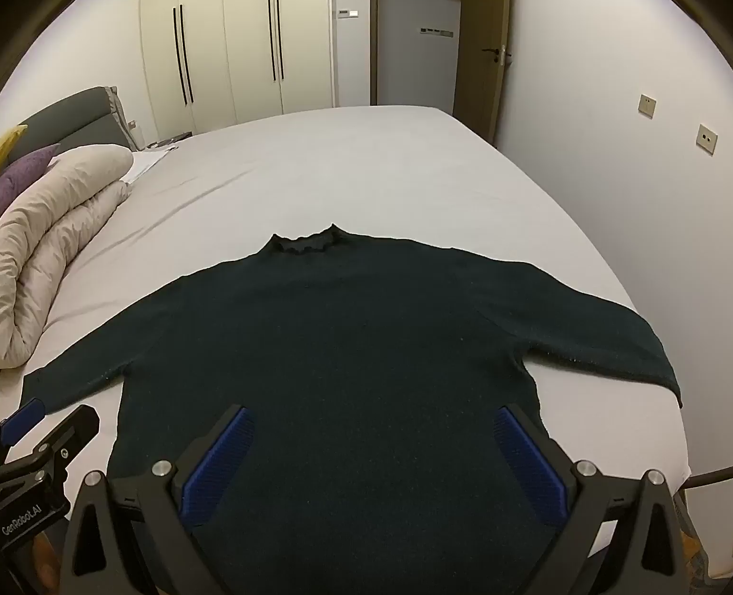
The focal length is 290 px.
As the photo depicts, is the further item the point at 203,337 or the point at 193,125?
the point at 193,125

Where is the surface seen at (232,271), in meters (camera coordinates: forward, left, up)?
(0.372, 0.184, 0.038)

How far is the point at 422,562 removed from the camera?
13.3 cm

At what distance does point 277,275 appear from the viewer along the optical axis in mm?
359

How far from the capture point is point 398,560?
13.6 cm

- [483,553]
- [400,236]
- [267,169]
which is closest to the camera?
[483,553]

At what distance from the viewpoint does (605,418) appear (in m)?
0.217

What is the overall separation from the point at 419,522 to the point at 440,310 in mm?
206

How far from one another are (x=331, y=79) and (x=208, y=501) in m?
2.523

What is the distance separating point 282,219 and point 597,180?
1617 mm

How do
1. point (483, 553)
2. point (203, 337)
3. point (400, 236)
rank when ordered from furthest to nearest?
point (400, 236) > point (203, 337) > point (483, 553)

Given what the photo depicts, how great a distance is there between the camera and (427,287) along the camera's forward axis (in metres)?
0.325

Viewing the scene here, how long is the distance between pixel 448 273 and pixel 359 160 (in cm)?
48.1

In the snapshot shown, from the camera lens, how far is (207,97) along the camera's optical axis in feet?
5.505

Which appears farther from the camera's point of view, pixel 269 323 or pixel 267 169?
pixel 267 169

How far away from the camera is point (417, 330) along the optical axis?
28.2cm

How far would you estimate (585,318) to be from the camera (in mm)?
289

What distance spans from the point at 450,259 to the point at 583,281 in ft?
0.745

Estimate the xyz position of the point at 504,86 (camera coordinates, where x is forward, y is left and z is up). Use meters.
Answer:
(1.784, -1.134, 1.813)

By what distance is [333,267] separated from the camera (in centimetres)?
36.2

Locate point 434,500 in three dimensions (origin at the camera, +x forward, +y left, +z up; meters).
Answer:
(0.168, -0.048, -0.144)

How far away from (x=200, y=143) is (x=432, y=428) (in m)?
1.522

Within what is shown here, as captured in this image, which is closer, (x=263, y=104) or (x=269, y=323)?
(x=269, y=323)
